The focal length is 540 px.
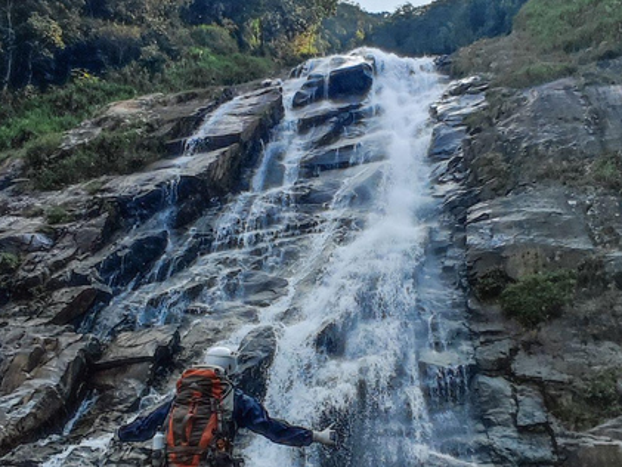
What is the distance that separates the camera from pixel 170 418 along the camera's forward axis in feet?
12.7

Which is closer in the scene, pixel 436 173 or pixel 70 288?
pixel 70 288

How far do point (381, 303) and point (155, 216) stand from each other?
26.6ft

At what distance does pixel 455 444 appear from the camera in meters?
8.74

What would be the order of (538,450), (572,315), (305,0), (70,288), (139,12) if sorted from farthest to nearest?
(305,0)
(139,12)
(70,288)
(572,315)
(538,450)

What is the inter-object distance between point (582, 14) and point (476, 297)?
18.2 metres

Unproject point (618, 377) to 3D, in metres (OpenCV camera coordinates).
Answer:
(5.18, 2.43, 8.72)

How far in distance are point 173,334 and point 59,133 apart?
536 inches

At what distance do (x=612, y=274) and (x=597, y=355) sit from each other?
1.94 m

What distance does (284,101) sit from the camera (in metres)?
24.8

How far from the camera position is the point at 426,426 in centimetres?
924

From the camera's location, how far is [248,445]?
9.09 metres

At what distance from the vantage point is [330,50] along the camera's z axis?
46084 mm

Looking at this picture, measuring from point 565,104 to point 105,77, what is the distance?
23288 millimetres

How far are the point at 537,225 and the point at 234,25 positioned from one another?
103 feet

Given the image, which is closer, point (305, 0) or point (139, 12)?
point (139, 12)

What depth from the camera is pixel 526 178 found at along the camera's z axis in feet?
46.8

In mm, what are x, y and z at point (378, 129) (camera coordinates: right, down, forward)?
(2714, -4049, 21657)

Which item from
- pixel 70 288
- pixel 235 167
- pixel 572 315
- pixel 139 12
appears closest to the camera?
pixel 572 315

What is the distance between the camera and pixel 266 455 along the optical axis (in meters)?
8.98

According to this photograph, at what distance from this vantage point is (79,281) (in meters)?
13.5

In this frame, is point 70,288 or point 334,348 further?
point 70,288

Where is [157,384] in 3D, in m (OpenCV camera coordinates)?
(-3.02, 3.00, 10.42)
